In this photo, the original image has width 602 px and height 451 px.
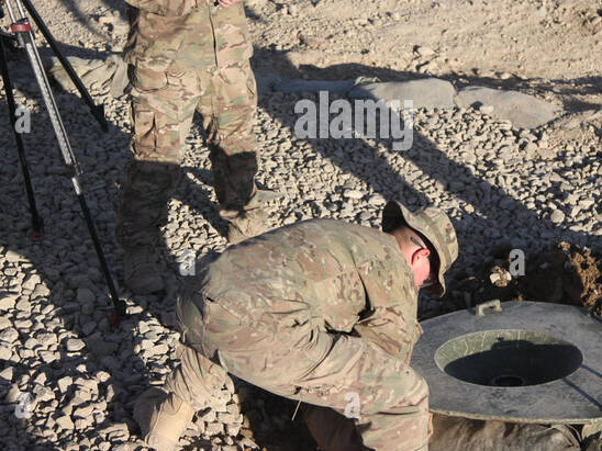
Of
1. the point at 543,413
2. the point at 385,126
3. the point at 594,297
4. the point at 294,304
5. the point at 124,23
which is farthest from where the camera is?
the point at 124,23

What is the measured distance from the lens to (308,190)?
6.30m

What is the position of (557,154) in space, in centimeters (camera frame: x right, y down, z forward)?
(146, -41, 658)

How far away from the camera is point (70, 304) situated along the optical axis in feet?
18.0

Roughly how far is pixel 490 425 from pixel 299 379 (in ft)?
3.94

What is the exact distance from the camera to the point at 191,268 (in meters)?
5.74

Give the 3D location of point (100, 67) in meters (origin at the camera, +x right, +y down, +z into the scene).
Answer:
(-1.25, -0.99, 7.28)

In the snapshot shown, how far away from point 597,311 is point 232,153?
1876 mm

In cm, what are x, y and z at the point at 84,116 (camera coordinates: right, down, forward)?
(-128, -65, 694)

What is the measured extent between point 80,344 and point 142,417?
0.66 m

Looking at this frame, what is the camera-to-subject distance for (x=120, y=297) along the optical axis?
5.44m

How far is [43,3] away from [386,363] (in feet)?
18.1

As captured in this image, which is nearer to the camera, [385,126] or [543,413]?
[543,413]

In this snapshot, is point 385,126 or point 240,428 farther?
point 385,126

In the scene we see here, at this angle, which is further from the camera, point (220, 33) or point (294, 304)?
point (220, 33)

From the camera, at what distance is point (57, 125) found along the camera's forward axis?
196 inches

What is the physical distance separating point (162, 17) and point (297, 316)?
1.86 meters

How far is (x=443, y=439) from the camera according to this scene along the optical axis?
475 cm

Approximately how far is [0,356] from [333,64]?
11.8 feet

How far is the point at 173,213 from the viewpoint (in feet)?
20.1

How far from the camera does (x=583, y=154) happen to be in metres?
6.56

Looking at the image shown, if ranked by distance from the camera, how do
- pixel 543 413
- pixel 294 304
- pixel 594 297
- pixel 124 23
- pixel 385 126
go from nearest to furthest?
pixel 294 304 < pixel 543 413 < pixel 594 297 < pixel 385 126 < pixel 124 23

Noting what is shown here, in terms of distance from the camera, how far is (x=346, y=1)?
868 cm
